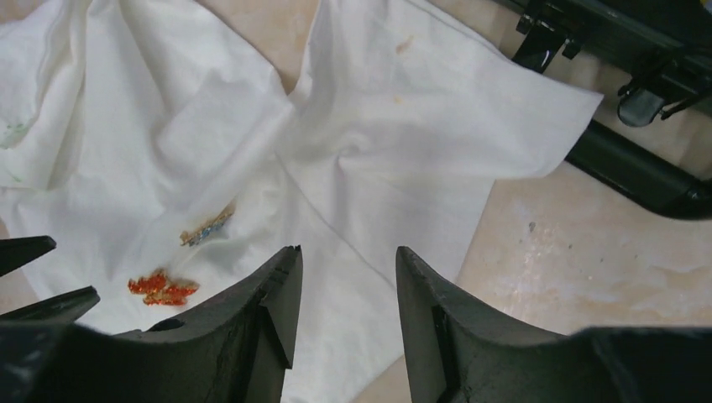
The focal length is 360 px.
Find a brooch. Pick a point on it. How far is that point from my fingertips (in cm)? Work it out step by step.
Where the fingertips would meet: pixel (346, 254), depth ≈ 14.9 cm
Brooch: pixel (191, 238), depth ≈ 24.7 cm
Ahead = object depth - fingertip depth = 24.7 - 14.9 = 9.8 cm
Right of the fingertips ≈ -10.8 cm
Down from the fingertips ≈ 0.3 cm
Straight-line distance = sqrt(ahead^2 + right^2 + down^2) = sqrt(9.8^2 + (-10.8)^2 + 0.3^2) = 14.6 cm
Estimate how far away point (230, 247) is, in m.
0.273
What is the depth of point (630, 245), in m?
0.217
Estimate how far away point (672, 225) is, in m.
0.211
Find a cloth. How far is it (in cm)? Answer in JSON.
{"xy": [354, 165], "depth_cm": 25.8}
